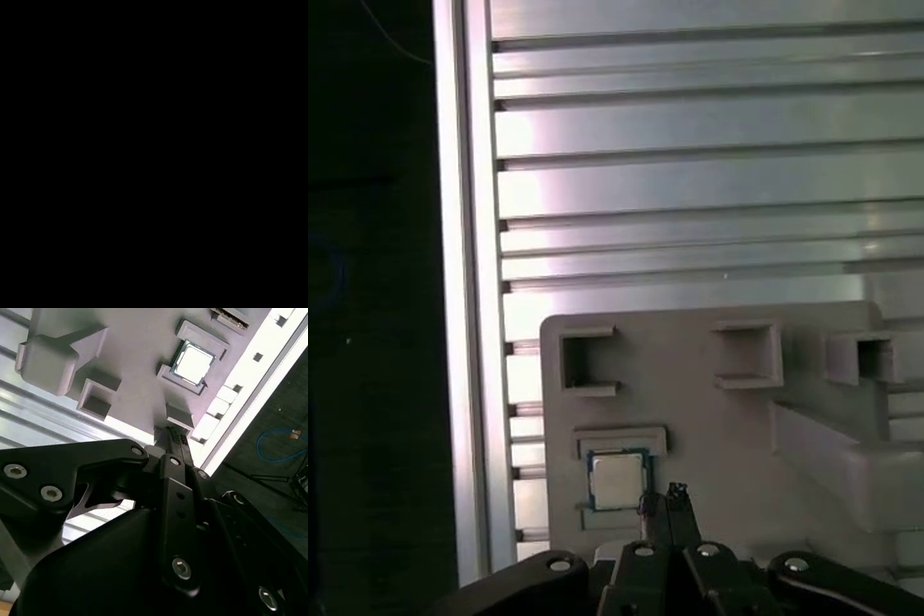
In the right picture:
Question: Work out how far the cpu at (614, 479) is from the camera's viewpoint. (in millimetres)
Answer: 303mm

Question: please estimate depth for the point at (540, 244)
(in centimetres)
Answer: 33.3cm

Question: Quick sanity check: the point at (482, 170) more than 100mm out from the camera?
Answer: Yes

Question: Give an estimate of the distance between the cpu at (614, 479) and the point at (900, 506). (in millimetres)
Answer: 167mm

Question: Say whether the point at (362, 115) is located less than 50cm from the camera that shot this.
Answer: No

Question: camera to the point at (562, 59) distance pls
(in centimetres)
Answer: 33.9cm

